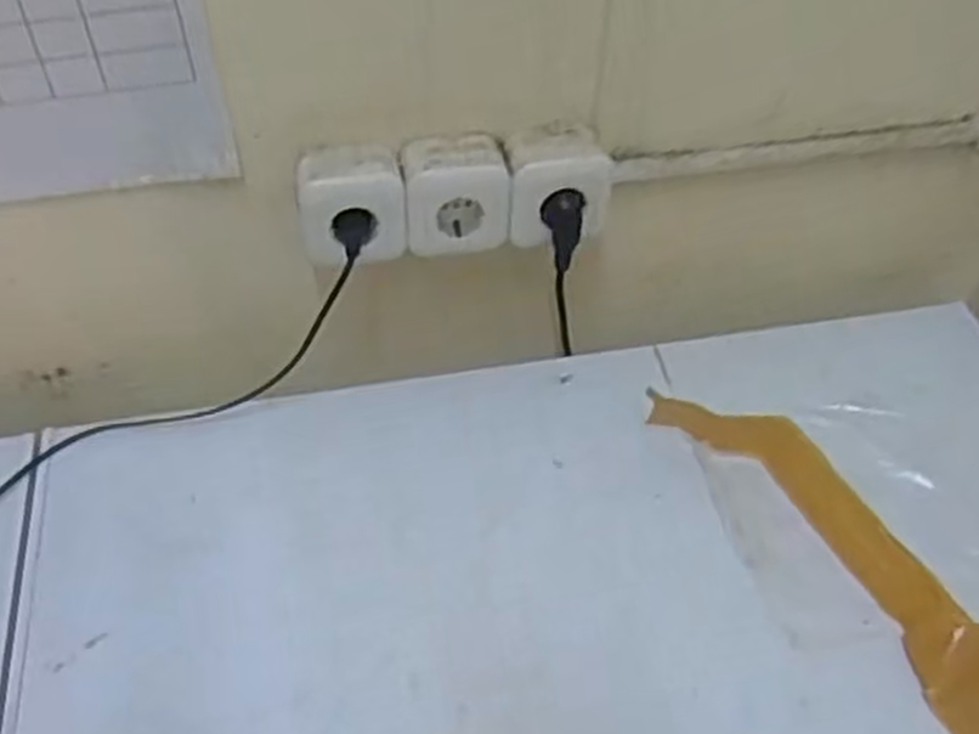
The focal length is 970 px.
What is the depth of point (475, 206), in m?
0.73
